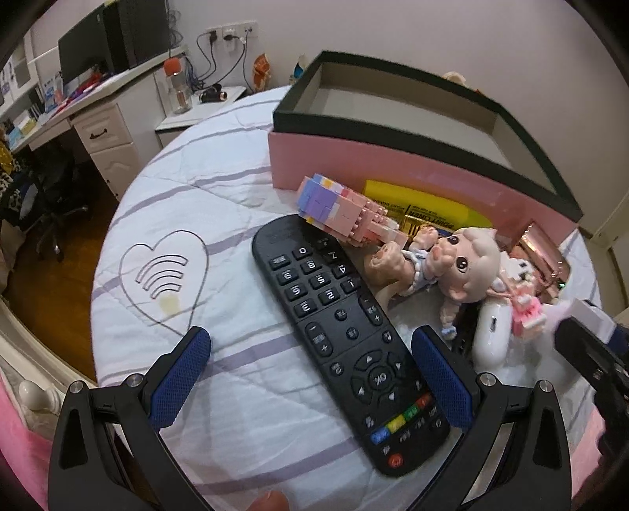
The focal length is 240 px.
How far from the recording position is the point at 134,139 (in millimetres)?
655

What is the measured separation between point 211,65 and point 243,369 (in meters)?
1.282

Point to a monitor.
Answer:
(87, 51)

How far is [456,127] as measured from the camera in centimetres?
24.9

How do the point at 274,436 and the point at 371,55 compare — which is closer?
the point at 274,436

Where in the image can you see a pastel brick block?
[346,212]

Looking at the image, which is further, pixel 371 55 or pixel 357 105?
pixel 371 55

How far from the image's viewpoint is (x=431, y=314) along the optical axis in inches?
4.88

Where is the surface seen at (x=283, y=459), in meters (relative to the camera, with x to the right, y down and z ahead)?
(-0.012, 0.091, 0.081)

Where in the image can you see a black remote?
(338, 326)

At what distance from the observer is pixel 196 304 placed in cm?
11.9

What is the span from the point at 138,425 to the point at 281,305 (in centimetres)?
8.9

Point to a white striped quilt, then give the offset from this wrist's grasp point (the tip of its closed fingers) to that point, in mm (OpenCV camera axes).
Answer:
(189, 197), offset (-87, -79, 27)

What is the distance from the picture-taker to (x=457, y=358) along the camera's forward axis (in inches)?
3.00

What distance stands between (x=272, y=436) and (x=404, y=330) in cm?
8.6

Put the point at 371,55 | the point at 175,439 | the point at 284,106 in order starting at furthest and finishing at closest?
the point at 371,55
the point at 284,106
the point at 175,439

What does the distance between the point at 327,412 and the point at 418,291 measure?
8.4 centimetres

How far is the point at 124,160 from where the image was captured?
707 mm

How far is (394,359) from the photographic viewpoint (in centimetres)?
9.9

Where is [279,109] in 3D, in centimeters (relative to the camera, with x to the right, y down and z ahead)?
(-1.8, -9.3, 13.0)

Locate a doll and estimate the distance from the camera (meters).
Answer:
[440, 263], 0.100 meters

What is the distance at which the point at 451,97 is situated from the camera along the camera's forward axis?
0.246 meters
